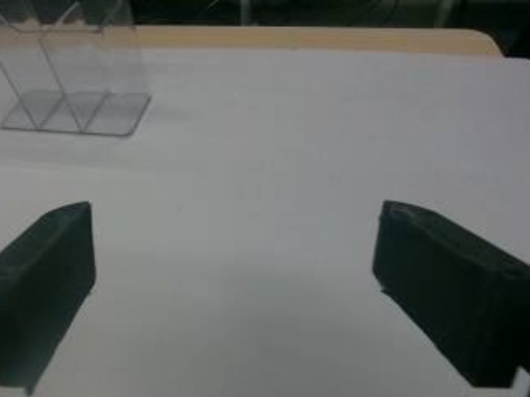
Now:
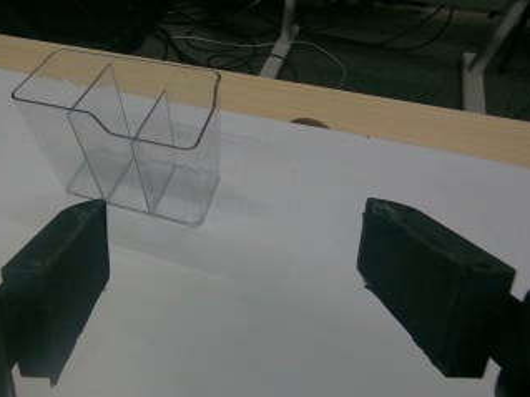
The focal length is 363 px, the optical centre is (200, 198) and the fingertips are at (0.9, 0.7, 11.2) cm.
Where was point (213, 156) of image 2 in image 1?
[136, 72]
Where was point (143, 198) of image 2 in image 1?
[74, 122]
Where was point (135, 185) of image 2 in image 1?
[66, 113]
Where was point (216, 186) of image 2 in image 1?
[147, 105]
